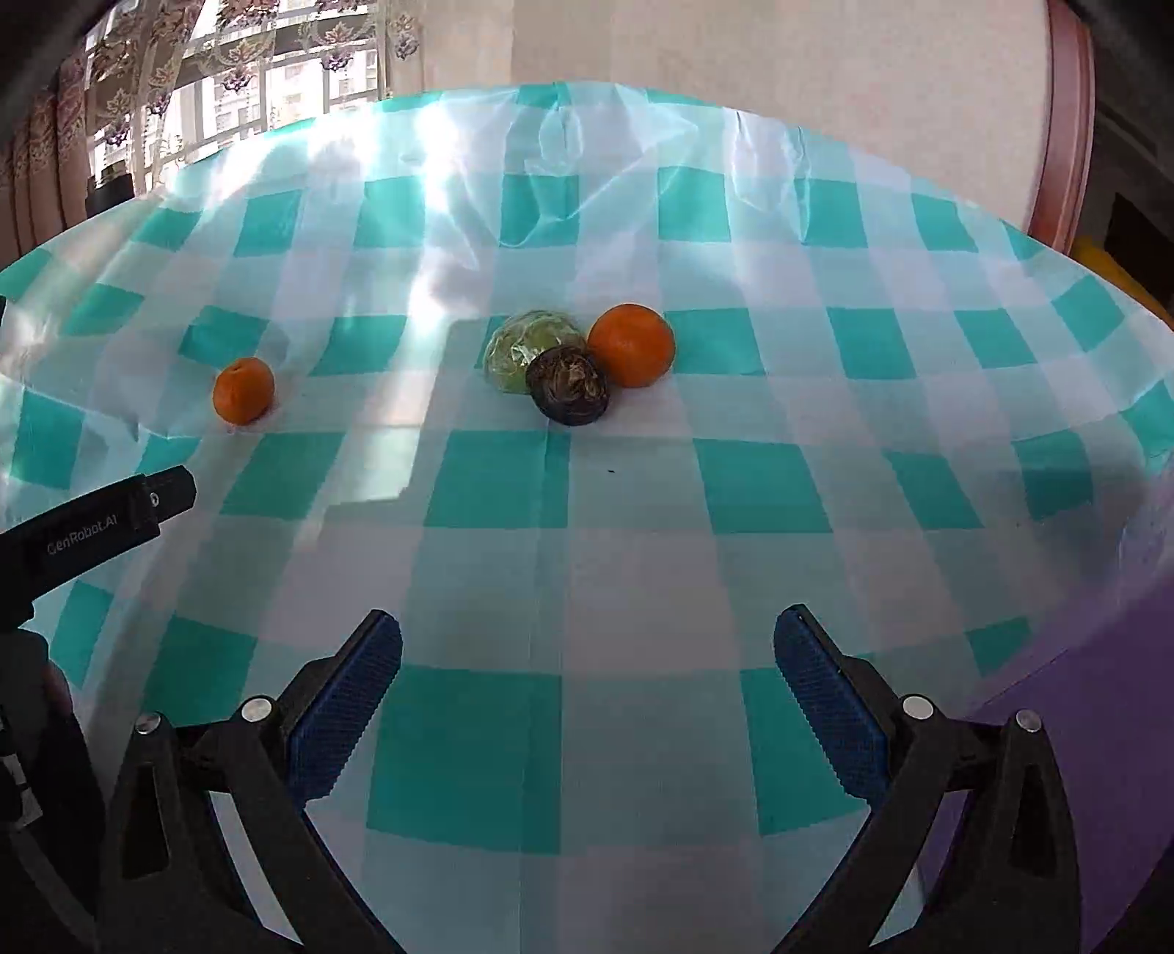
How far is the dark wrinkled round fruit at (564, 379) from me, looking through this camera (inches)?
7.7 inches from the camera.
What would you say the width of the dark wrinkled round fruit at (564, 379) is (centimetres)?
It's about 3.2 centimetres across.
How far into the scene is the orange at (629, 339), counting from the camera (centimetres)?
The orange at (629, 339) sits about 21.3 centimetres away.
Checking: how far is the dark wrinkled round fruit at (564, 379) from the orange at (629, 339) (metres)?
roughly 0.043 metres
